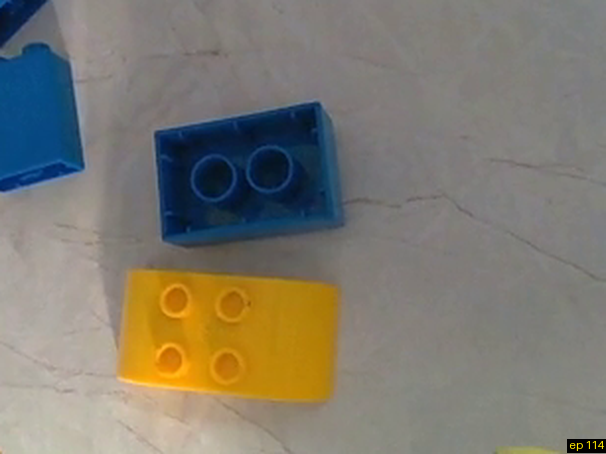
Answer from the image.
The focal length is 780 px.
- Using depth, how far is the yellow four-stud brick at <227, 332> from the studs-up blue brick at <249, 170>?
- About 0.044 m.
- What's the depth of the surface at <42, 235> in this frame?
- About 0.245 m.
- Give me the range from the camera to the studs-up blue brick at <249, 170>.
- About 0.210 m.
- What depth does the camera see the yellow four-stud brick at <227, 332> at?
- About 0.207 m.
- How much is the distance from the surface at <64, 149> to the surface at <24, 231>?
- About 0.034 m.
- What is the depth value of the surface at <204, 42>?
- About 0.241 m.
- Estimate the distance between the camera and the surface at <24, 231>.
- About 0.247 m.
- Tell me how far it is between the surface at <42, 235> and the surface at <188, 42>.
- About 0.078 m.
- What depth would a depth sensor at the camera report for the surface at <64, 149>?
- About 0.232 m.
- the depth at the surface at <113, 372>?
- About 0.234 m.
